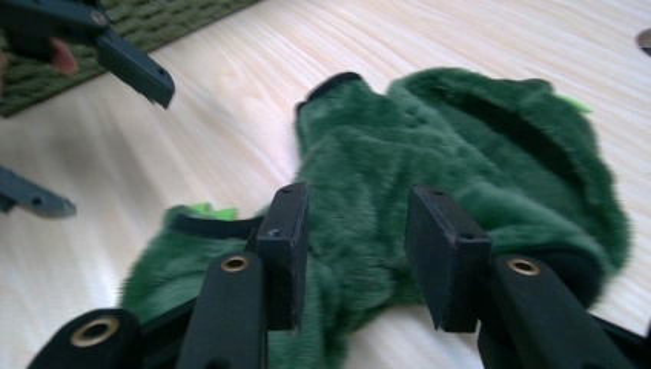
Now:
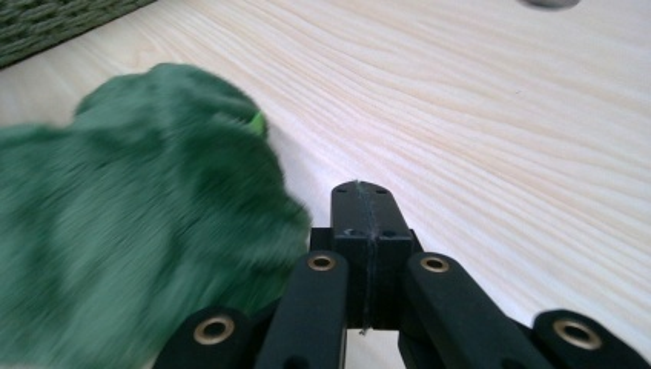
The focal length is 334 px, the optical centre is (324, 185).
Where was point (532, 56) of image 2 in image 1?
out of view
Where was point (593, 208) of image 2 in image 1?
out of view
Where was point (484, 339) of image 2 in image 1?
on the gripper
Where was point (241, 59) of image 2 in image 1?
hidden
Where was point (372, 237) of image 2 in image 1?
on the gripper
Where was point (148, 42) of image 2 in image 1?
[227, 64]
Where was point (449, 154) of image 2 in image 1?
hidden
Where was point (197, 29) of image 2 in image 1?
[278, 54]
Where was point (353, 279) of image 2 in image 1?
on the gripper
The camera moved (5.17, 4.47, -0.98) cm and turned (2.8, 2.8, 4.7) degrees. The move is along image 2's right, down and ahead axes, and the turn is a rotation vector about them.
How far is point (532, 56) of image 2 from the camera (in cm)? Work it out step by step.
In image 1: out of view, so can't triangulate
Depth ≈ 22.8 cm
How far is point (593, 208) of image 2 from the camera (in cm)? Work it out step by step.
In image 1: out of view, so can't triangulate
Depth ≈ 16.1 cm
